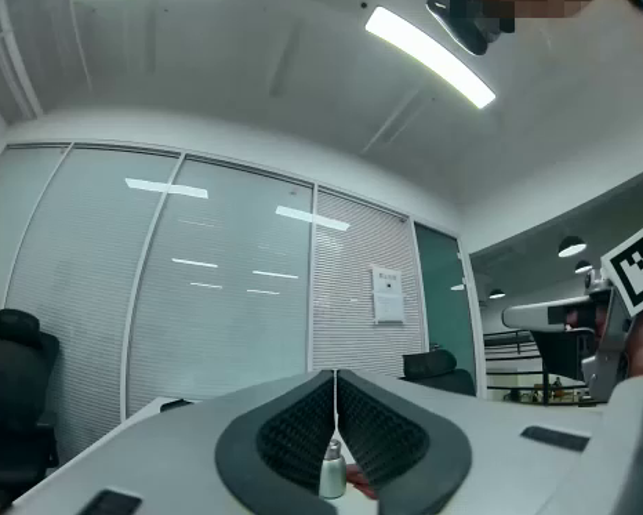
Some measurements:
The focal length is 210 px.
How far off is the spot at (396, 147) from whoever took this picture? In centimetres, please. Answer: The spot at (396, 147) sits about 256.0 cm away.
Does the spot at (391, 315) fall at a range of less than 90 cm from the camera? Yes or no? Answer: No.
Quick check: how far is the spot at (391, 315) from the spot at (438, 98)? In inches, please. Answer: That's roughly 98.2 in.
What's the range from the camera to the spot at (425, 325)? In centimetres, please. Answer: Around 167.6 cm.
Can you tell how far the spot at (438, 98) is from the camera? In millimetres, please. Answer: 1918 mm.
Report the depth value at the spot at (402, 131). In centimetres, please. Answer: Maybe 237.2 cm.
